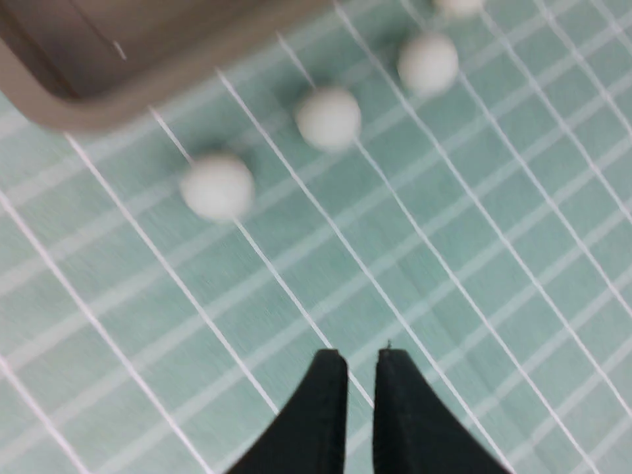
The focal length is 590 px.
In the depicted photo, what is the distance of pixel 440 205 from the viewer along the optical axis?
0.41 m

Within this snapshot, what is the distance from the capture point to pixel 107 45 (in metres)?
0.38

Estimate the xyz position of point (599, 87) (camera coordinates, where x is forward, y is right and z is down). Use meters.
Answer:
(0.469, 0.228, -0.120)

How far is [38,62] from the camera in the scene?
35.7 cm

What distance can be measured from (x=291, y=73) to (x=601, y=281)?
26.9 centimetres

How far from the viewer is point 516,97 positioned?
1.471 feet

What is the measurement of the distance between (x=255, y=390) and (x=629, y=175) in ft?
1.08

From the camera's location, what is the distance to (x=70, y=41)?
37.4cm

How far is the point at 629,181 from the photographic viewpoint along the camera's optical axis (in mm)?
455

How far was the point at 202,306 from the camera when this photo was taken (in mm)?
356

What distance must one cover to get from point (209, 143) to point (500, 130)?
214 mm

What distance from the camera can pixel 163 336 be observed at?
0.35m

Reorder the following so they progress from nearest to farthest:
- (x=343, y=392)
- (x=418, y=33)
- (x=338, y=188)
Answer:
(x=343, y=392), (x=338, y=188), (x=418, y=33)

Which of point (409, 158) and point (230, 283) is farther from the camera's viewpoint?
point (409, 158)

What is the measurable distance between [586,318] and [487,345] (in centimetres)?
8.4

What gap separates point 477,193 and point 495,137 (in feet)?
0.16

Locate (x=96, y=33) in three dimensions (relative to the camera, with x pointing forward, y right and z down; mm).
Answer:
(379, -135, -126)

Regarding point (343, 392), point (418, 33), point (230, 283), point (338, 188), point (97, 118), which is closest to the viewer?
point (343, 392)

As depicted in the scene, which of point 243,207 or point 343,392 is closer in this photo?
point 343,392

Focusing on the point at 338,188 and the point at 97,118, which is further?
the point at 338,188

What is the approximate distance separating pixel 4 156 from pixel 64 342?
0.368 ft

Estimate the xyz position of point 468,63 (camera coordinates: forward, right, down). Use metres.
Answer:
(0.445, 0.115, -0.131)

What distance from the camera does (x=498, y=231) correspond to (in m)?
0.42
